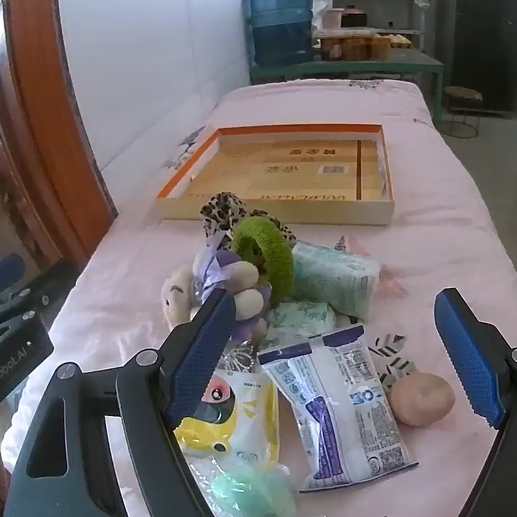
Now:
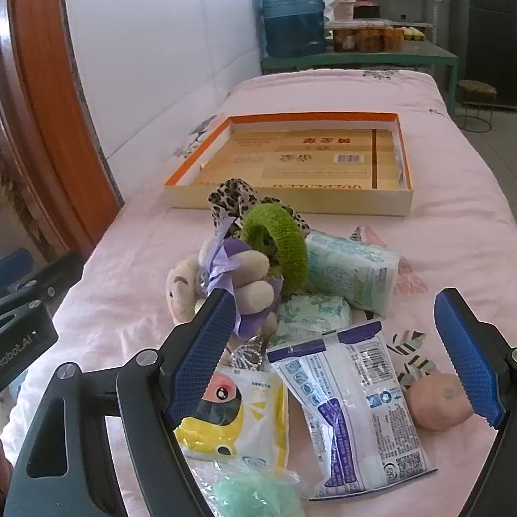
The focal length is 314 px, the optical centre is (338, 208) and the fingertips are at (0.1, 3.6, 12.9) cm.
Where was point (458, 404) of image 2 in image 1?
[433, 401]
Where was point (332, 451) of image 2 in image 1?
[319, 445]
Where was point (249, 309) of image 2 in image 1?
[240, 316]
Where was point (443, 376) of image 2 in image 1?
[420, 375]
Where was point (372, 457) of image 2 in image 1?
[356, 450]
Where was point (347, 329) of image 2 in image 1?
[331, 333]
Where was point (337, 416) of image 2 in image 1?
[322, 412]
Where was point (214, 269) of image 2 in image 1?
[208, 278]
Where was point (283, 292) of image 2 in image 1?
[272, 299]
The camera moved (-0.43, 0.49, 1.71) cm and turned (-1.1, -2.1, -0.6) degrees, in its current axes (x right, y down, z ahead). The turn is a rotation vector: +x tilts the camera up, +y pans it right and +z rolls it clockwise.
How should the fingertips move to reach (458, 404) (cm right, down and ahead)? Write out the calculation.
Same point in image 1: (433, 401)
Lens distortion: too large to triangulate
Estimated depth ~ 14.7 cm
Right of the camera ~ 7.0 cm
Down from the camera ~ 11.4 cm
Offset = (right, down, depth) - fingertips = (7.0, 11.4, 14.7) - (0.1, 3.6, 12.9) = (6.9, 7.8, 1.8) cm
Would the fingertips close on that exact spot? no
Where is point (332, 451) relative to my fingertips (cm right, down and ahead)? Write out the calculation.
Same point in image 1: (319, 445)
Lens distortion: significant, but it mostly cancels in the depth
With the camera's turn undone = (319, 445) rotated by (1.1, 2.1, 0.6) degrees = (328, 435)
Parallax in y = 435 - 451 = -16 px
Pixels from centre = 435 - 208 = 227 px
Depth = (focal length * move down - pixels from centre * move ahead) / parallax = (314 * 0.49 - 227 * 1.71) / (-16) = (153.86 - 388.17) / (-16) = -234.31 / (-16) = 14.6 cm
Right of the camera ~ -0.4 cm
Down from the camera ~ 14.5 cm
Offset = (right, down, depth) - fingertips = (-0.4, 14.5, 14.6) - (0.1, 3.6, 12.9) = (-0.5, 10.9, 1.7) cm
Would the fingertips close on that exact spot? no
